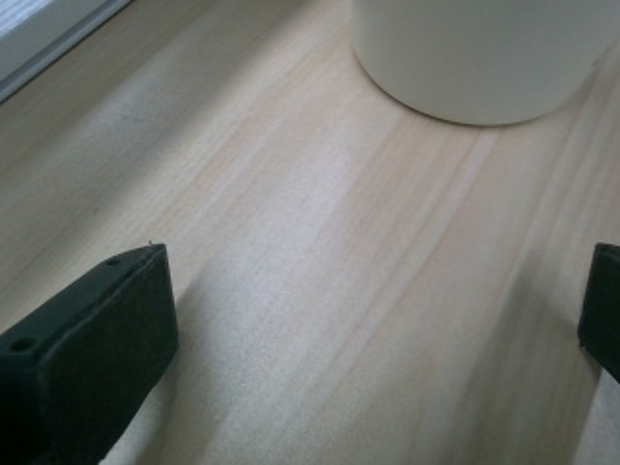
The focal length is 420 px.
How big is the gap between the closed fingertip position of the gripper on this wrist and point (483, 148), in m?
0.048

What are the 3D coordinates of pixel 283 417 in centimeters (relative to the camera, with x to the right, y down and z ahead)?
(-0.6, 4.1, 9.3)

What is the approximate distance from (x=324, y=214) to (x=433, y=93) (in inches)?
1.82

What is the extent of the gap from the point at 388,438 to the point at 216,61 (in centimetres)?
12.2

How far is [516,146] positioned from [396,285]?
0.189 ft

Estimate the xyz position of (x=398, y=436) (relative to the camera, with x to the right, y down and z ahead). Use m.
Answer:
(0.019, 0.044, 0.090)

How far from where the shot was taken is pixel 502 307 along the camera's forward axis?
10.0cm

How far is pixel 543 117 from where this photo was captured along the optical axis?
0.124 m

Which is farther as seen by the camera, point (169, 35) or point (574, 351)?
point (169, 35)

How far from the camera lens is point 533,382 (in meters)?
0.093

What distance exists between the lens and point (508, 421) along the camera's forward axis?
9.0 cm

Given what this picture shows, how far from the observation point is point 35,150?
126 millimetres

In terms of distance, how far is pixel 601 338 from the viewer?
3.10 inches

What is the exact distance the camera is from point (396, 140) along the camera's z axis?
4.82 inches

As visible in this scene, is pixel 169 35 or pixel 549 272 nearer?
pixel 549 272

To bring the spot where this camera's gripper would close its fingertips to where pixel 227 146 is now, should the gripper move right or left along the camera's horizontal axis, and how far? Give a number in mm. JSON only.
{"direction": "left", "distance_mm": 40}

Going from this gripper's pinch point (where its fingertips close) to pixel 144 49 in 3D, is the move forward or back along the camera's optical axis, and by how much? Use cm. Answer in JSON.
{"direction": "forward", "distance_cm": 2.9}

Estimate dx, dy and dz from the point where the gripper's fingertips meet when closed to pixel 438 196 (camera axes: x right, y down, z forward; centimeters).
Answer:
(1.9, -1.7, 0.1)

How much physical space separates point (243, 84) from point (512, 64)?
7.9 centimetres

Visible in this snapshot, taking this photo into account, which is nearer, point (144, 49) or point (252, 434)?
point (252, 434)

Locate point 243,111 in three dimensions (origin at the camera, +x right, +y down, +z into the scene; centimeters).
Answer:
(-2.0, -3.7, 12.9)

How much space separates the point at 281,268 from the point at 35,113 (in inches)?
3.60

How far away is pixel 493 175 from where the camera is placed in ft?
0.382

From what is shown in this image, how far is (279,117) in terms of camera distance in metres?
0.128

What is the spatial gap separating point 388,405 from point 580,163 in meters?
0.088
